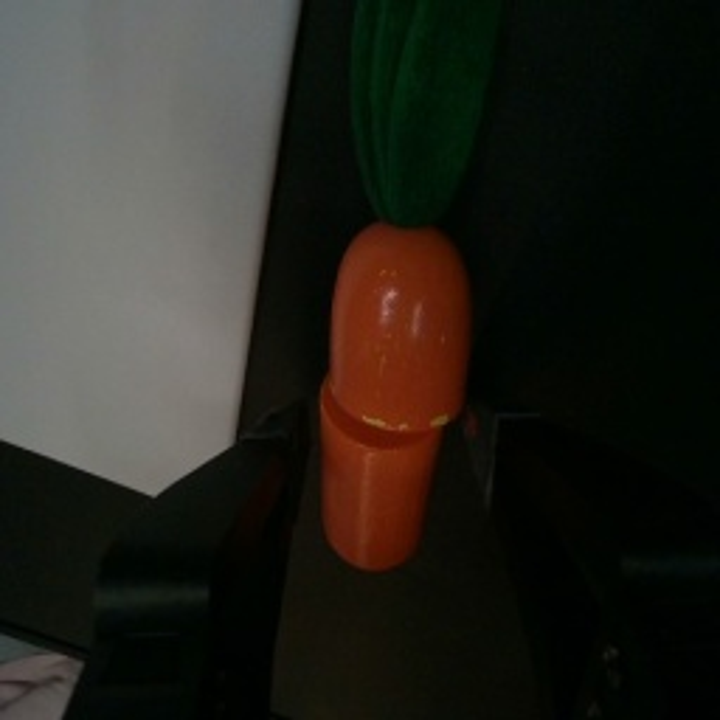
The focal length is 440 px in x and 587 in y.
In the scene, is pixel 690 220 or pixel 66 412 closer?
pixel 690 220

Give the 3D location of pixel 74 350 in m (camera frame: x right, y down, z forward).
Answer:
(-0.094, -0.002, 0.143)

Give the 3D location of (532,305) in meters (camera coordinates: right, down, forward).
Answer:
(0.050, -0.011, 0.128)

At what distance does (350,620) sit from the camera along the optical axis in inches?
7.15

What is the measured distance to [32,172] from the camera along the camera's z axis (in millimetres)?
124

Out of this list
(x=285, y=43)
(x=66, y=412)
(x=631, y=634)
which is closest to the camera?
(x=631, y=634)

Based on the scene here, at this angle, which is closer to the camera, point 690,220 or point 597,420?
point 690,220

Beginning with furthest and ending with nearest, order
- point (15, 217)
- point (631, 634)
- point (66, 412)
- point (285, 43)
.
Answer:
point (66, 412) > point (15, 217) > point (285, 43) > point (631, 634)

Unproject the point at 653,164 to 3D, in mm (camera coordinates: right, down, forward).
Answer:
(75, -37, 112)

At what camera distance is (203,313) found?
133 millimetres

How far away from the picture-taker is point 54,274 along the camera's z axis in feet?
0.441

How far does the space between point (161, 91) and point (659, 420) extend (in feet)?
0.523

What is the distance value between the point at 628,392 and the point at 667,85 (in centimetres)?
6.4

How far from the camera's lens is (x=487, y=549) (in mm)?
160

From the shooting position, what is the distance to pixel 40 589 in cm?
18.8

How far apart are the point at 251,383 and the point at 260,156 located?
0.054 m

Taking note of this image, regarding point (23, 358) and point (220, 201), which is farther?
point (23, 358)

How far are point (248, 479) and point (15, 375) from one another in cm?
11.1

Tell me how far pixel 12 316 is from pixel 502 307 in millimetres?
155

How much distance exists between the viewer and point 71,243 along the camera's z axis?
13.0 cm

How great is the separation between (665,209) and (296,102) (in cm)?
9.9

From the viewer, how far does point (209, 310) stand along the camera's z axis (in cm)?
13.3

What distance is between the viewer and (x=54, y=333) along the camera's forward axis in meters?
0.142
